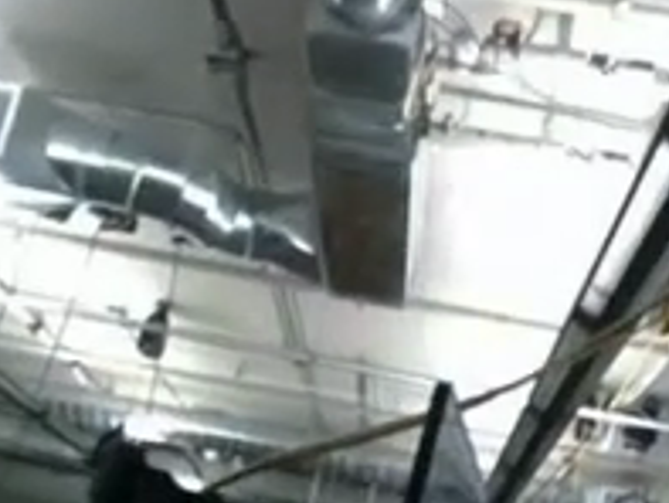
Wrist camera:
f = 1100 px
Find the depth of the spot at pixel (317, 395).
[A] 1.55 metres [B] 0.83 metres [C] 2.90 metres [D] 5.41 metres
[D]
Depth order question: does the spot at pixel (602, 18) come after the spot at pixel (188, 433) going away from the camera?
[A] Yes [B] No
[B]
Need the farther of the spot at pixel (39, 382) and the spot at pixel (195, 66) from the camera.
[A] the spot at pixel (39, 382) [B] the spot at pixel (195, 66)
[A]
For this image, determine the depth of the spot at pixel (151, 100).
[A] 2.02 metres [B] 3.71 metres
[B]
please estimate depth for the spot at pixel (276, 93)
[A] 1.77 metres [B] 0.89 metres [C] 7.00 metres [D] 3.52 metres
[D]
Distance, the spot at pixel (317, 395) to the spot at pixel (188, 433)?
[A] 1.31 metres [B] 0.69 metres [C] 4.77 metres [D] 2.50 metres
[B]
Tell me how far it is between the spot at pixel (195, 66) and the spot at pixel (602, 18).
[A] 13.37 metres [B] 1.27 metres [C] 6.09 metres [D] 2.78 metres
[B]
